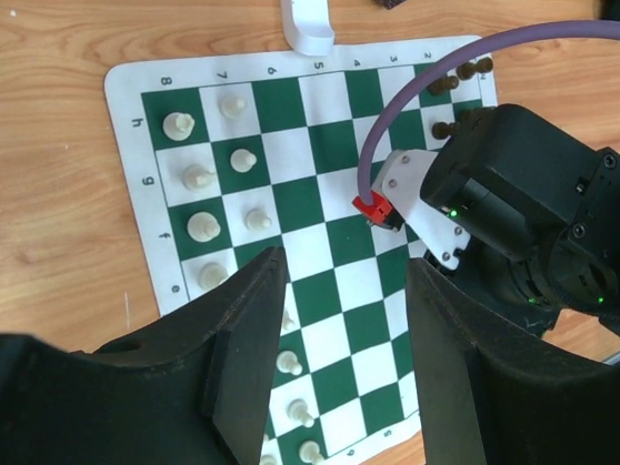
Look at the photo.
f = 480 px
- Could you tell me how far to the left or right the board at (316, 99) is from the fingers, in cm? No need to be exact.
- Roughly 3 cm to the left for the board at (316, 99).
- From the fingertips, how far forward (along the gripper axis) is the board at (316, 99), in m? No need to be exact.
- The board at (316, 99) is 0.21 m ahead.
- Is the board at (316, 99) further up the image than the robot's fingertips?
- Yes.
